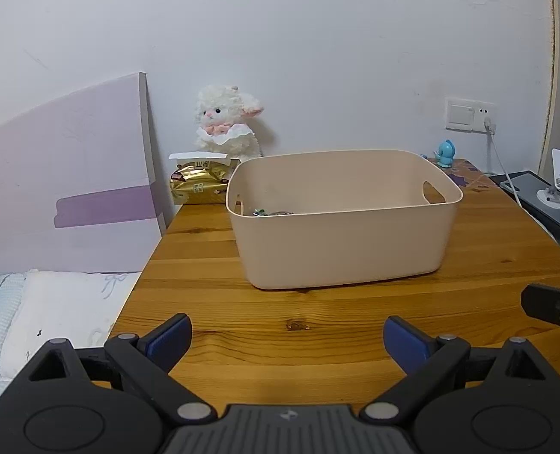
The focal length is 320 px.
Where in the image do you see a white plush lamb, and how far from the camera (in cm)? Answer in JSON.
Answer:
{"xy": [226, 122], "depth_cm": 68.5}

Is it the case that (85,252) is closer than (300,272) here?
No

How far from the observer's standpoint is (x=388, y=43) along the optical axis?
0.67m

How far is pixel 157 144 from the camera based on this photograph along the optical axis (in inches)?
32.30

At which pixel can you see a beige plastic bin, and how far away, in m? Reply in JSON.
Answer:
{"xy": [344, 236], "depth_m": 0.351}

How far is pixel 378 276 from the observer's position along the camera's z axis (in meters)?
0.39

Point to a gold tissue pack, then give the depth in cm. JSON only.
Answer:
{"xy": [197, 181], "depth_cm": 64.0}

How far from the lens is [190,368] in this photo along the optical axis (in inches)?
12.41

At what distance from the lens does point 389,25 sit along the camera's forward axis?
64.3 centimetres

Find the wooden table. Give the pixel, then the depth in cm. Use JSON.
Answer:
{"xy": [210, 305], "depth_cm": 40.1}

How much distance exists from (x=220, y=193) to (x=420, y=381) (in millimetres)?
598

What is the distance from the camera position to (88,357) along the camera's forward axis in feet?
0.27

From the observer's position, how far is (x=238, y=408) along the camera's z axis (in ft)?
0.20

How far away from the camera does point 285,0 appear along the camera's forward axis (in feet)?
2.05

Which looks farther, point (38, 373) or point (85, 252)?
point (85, 252)

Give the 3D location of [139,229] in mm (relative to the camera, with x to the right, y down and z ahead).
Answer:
(-386, 4, 821)

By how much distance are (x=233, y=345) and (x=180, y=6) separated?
766 millimetres

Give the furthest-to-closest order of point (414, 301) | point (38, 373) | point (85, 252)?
point (85, 252) → point (414, 301) → point (38, 373)

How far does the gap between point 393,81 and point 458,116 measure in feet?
0.70

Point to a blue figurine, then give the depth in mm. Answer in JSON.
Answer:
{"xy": [445, 154], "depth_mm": 734}

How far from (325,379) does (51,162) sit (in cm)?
92.1

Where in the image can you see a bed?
[9, 318]

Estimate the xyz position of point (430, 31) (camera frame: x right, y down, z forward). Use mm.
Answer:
(377, -506, 638)
